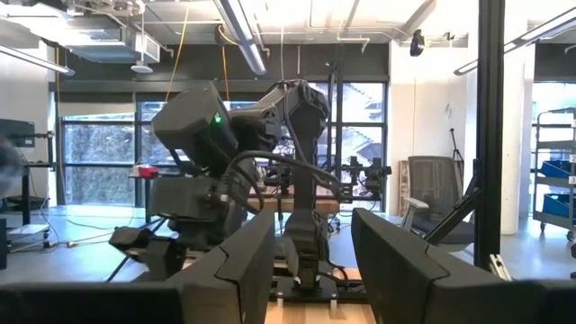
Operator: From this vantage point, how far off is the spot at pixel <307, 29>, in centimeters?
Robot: Estimated at 415 cm.
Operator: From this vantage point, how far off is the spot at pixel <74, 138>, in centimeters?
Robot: Estimated at 462 cm.
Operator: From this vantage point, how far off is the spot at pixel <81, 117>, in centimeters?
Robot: Estimated at 461 cm.
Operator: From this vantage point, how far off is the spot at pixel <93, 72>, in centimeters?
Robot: Estimated at 458 cm.
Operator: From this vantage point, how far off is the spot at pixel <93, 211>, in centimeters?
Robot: Estimated at 455 cm.
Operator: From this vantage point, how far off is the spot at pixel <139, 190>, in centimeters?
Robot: Estimated at 456 cm.
